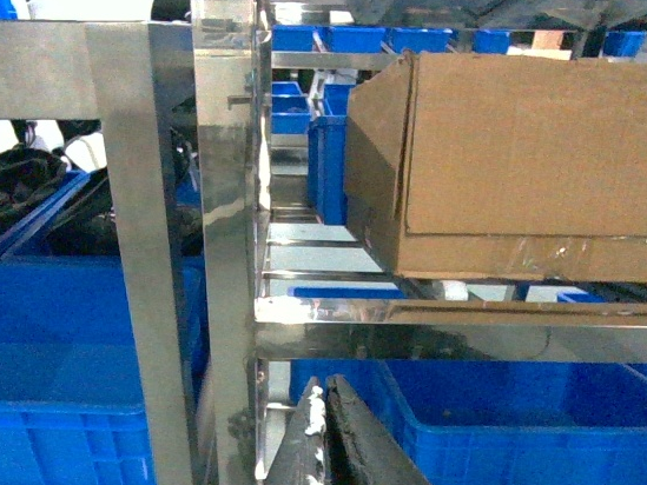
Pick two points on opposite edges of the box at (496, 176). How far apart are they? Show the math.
Physical size ≈ 19.3 cm
Edge pixels: (495, 277), (499, 55)
Size in the image = √((499 - 495)² + (277 - 55)²) = 222 px
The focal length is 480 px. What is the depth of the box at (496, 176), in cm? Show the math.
Distance = focal length · physical size / size in the image = 480 · 19.3 / 222 = 41.7 cm
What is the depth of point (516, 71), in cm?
39.2
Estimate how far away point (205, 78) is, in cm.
29.6
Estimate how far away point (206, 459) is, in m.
0.540
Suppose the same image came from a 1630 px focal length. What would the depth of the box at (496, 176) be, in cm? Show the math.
Distance = focal length · physical size / size in the image = 1630 · 19.3 / 222 = 141.7 cm
